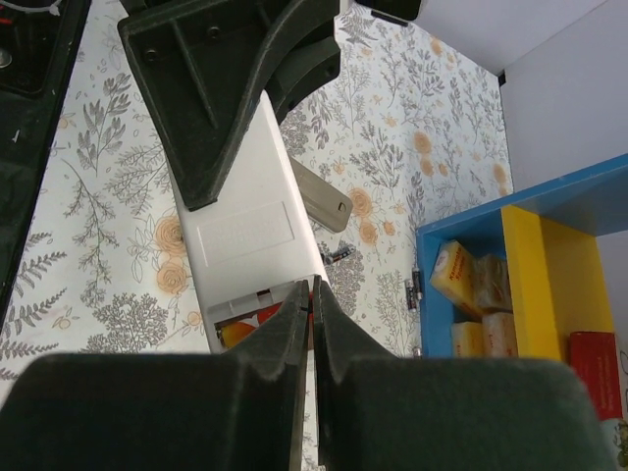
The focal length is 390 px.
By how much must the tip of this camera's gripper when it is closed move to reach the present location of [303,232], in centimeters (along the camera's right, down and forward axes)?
(-0.3, -2.2, 1.0)

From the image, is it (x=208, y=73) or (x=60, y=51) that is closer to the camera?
(x=208, y=73)

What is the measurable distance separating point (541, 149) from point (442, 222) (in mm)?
362

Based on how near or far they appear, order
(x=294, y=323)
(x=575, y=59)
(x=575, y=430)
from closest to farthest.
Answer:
(x=575, y=430), (x=294, y=323), (x=575, y=59)

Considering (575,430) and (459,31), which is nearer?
(575,430)

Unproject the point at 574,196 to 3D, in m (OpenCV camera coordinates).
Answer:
(0.274, -0.045, 0.401)

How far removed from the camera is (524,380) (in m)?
0.033

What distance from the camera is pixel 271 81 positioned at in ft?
0.664

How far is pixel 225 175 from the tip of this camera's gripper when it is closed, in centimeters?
6.1

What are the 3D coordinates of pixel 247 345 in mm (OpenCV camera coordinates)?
(-15, 23, 85)

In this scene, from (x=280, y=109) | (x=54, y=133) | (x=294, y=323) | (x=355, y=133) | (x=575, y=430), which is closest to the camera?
(x=575, y=430)

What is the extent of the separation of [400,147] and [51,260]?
459mm

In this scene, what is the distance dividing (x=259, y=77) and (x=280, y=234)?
2.74 inches

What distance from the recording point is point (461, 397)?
1.26 inches

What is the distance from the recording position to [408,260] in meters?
0.524

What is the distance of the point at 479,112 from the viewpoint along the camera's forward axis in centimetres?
72.3

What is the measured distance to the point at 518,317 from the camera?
0.396 m

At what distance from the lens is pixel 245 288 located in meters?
0.155

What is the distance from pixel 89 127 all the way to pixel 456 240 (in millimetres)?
465

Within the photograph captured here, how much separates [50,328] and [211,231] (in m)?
0.224

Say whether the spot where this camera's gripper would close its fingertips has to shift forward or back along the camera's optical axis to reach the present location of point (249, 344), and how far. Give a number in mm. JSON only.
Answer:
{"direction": "back", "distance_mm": 64}

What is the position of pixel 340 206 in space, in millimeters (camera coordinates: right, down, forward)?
(31, -39, 454)

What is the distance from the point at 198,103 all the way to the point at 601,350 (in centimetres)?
44.4

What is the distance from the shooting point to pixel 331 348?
0.083 m

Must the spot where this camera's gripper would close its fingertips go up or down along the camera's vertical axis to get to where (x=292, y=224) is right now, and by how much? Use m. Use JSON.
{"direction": "up", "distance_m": 0.026}

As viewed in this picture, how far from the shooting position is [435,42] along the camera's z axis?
70.0 cm

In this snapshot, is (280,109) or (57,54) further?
(57,54)
